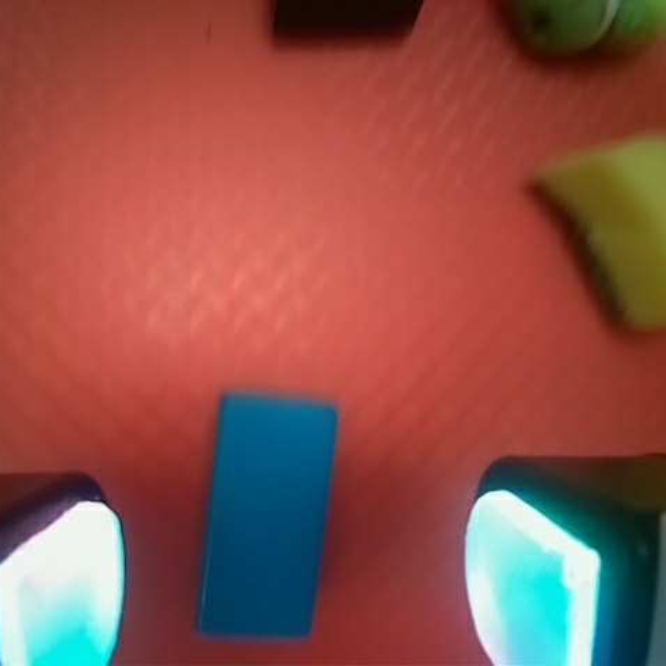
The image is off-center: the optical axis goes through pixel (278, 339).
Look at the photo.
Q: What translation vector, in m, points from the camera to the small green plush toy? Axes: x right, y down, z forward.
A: [0.082, -0.093, 0.126]
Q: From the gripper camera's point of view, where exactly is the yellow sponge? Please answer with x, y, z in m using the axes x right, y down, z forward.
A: [0.096, -0.037, 0.113]
